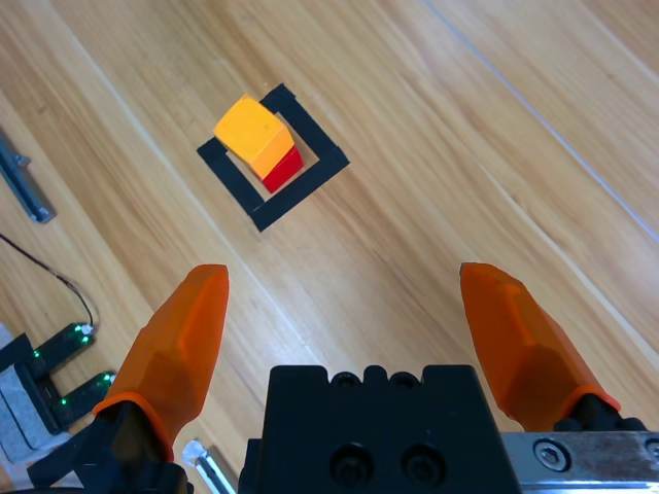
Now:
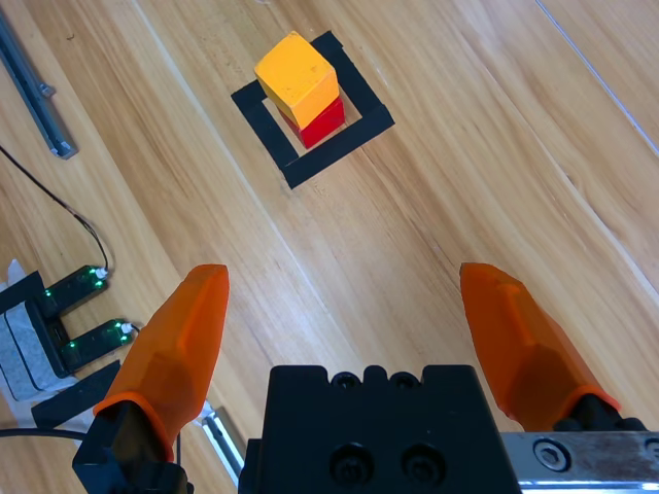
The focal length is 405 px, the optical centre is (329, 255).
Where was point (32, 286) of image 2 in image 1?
[20, 349]
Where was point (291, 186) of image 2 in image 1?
[260, 229]
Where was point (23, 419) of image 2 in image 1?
[19, 481]
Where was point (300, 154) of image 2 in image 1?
[265, 199]
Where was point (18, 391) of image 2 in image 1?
[12, 453]
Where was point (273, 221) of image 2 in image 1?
[246, 264]
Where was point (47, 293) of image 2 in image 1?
[36, 354]
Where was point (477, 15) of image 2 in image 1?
[414, 59]
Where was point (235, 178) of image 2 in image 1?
[207, 227]
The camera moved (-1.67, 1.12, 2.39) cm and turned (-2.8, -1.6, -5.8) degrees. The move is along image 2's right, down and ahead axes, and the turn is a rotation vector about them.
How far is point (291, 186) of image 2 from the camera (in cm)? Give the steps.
Same point in image 1: (260, 229)
Lens distortion: small
Without the rotation = (260, 229) rotated by (2.8, 1.6, 5.8) degrees = (275, 203)
Parallax in y = 203 - 186 = 17 px
Pixels from centre = 203 - 255 = -52 px
Depth = (focal length × move down - pixels from centre × move ahead) / parallax = (405 × 1.12 - (-52) × 2.39) / 17 = (453.6 - (-124.28)) / 17 = 577.88 / 17 = 34.0 cm
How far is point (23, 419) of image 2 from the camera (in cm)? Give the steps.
Same point in image 1: (19, 481)
Lens distortion: small
Without the rotation = (19, 481) rotated by (2.8, 1.6, 5.8) degrees = (24, 421)
Parallax in y = 421 - 419 = 2 px, too small to triangulate
Estimated depth ≈ 34.1 cm
